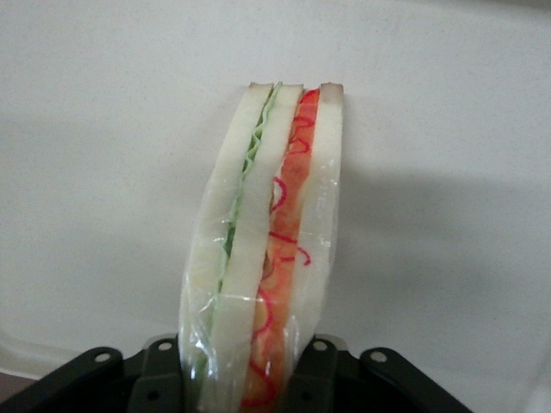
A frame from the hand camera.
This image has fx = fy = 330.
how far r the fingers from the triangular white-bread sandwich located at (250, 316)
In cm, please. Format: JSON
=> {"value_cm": 6.6}
